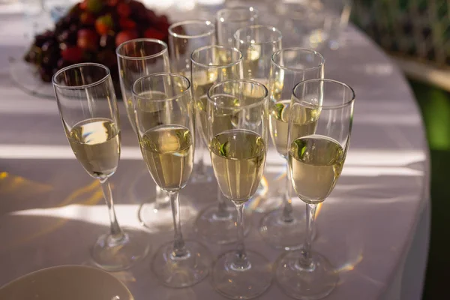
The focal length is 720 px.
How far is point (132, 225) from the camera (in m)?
0.755
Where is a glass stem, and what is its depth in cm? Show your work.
Position in the image: (309, 238)
Edges: (305, 268), (311, 204)
Span in pixels = sqrt((311 - 305)^2 + (268 - 204)^2) = 64 px
True span ≈ 6.3 cm
Depth = focal length * true span / span in pixels = 720 * 6.3 / 64 = 70.9 cm
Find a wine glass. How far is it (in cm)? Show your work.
Position in the image: (238, 175)
Edges: (237, 79), (241, 298)
Span in pixels = sqrt((241 - 237)^2 + (298 - 79)^2) = 219 px
True span ≈ 19.5 cm
Depth = focal length * true span / span in pixels = 720 * 19.5 / 219 = 64.1 cm
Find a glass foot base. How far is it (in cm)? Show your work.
Position in the image: (121, 250)
Edges: (92, 258), (149, 241)
Span in pixels = sqrt((149 - 92)^2 + (258 - 241)^2) = 59 px
True span ≈ 5.9 cm
Depth = focal length * true span / span in pixels = 720 * 5.9 / 59 = 72.0 cm
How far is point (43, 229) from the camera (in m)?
0.744
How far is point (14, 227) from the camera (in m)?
0.747
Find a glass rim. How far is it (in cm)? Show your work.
Position in the image: (324, 106)
Edges: (292, 92), (355, 96)
Span in pixels = sqrt((355 - 292)^2 + (96 - 92)^2) = 63 px
True span ≈ 5.3 cm
Depth = focal length * true span / span in pixels = 720 * 5.3 / 63 = 60.6 cm
